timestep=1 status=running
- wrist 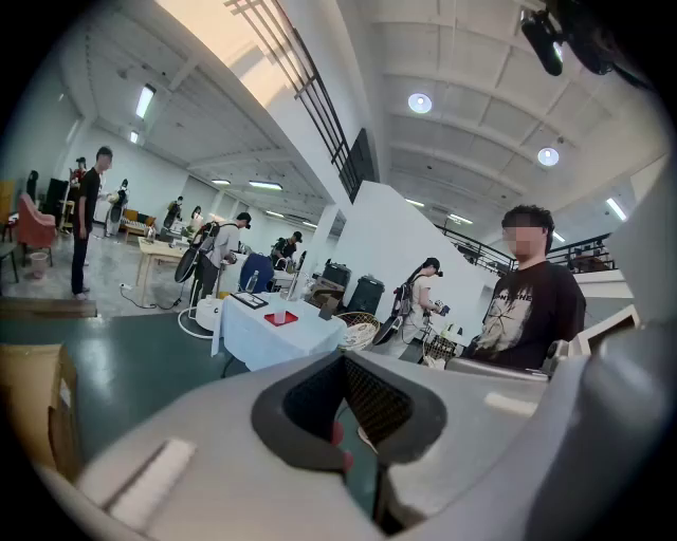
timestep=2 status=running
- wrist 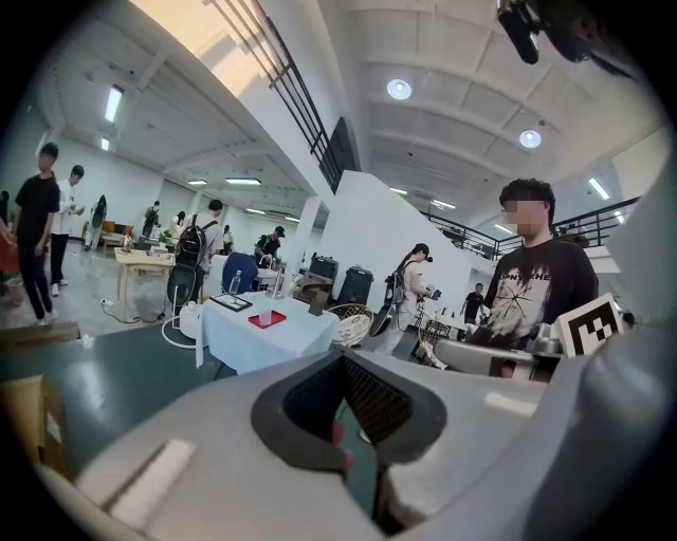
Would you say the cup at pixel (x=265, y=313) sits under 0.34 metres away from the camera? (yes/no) no
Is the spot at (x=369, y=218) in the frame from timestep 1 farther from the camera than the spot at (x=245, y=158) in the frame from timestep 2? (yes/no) yes
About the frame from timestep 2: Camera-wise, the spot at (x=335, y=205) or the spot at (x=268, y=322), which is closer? the spot at (x=268, y=322)
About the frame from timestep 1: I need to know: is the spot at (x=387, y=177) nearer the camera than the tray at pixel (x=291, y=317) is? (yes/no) no
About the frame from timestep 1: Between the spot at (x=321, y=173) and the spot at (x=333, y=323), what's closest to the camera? the spot at (x=333, y=323)
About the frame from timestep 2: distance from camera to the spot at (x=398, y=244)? 3.54 metres
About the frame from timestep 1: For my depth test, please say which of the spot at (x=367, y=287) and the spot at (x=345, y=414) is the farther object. the spot at (x=367, y=287)
